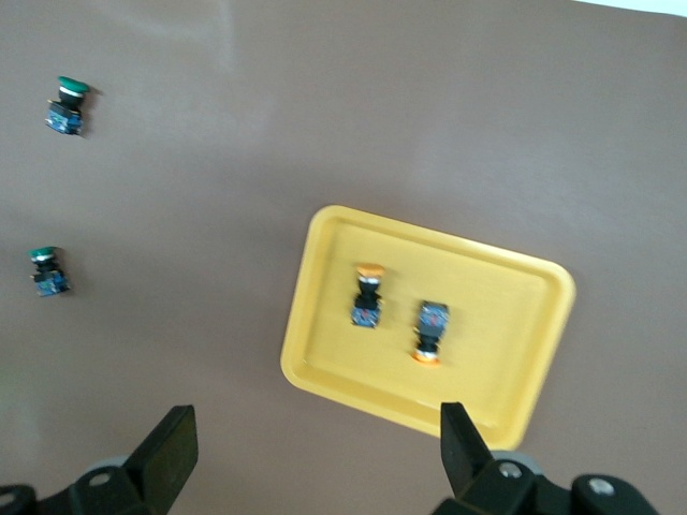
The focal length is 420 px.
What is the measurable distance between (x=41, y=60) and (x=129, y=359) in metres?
0.49

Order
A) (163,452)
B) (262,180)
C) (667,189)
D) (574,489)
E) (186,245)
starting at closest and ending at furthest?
(574,489) < (163,452) < (667,189) < (262,180) < (186,245)

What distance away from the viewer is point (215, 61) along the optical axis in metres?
0.57

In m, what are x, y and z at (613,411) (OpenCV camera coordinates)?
(0.338, 0.193, 0.520)

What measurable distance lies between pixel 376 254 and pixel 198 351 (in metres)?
0.33

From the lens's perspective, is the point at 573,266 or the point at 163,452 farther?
the point at 573,266

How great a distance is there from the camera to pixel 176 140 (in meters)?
0.61

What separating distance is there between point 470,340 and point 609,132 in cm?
30.0

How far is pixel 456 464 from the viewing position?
0.413 feet

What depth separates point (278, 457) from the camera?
2.128 feet

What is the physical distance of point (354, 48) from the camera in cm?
52.9

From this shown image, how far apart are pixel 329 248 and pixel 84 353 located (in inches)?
18.94

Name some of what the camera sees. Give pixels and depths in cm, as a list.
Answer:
- yellow tray (515, 322): 53.3 cm

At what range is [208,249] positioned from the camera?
0.62m

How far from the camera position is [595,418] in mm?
527

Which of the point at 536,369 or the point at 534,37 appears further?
the point at 536,369

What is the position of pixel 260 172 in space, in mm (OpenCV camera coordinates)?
(-121, -123, 585)

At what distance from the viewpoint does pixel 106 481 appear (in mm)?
102
